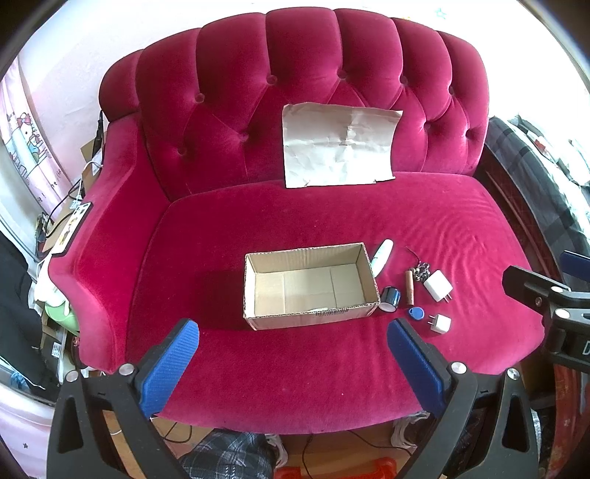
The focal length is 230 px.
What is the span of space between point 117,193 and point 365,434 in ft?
3.229

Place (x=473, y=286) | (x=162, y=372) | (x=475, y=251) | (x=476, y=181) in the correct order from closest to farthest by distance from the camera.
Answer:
(x=162, y=372), (x=473, y=286), (x=475, y=251), (x=476, y=181)

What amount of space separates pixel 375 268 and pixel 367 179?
0.286 m

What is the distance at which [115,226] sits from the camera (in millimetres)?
408

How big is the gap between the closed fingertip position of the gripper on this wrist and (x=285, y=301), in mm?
287

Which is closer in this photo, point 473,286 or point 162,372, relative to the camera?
point 162,372

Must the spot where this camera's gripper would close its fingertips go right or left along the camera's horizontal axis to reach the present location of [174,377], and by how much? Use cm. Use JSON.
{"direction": "left", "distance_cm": 5.2}

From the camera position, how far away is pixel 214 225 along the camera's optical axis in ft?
1.758

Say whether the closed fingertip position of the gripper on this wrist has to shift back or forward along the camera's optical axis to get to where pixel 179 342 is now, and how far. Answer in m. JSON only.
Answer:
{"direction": "back", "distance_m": 0.041}

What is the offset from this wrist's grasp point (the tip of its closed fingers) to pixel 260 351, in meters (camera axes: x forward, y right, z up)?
(0.236, -0.053, -0.135)

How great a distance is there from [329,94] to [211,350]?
0.636 metres

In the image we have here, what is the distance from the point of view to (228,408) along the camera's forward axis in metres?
0.313

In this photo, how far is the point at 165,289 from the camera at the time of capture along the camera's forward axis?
44.2 centimetres

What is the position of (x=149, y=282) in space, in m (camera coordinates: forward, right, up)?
(0.455, -0.332, -0.068)

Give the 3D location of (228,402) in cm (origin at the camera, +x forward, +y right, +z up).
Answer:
(31.9, -10.7, -25.5)

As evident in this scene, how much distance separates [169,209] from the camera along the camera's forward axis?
0.595 meters

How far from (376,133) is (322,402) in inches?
25.02

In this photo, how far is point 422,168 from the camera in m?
0.607

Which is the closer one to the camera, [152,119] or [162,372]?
[162,372]

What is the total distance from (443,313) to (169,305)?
56.4 cm

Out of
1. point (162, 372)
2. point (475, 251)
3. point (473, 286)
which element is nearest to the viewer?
point (162, 372)

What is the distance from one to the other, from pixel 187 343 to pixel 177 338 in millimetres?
11

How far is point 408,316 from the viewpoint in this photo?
1.240 ft

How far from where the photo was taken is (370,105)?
47.5cm

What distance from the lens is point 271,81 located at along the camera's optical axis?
44.7 cm

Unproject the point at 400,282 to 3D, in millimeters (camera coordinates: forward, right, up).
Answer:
(418, 221, -57)

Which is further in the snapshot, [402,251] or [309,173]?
[309,173]
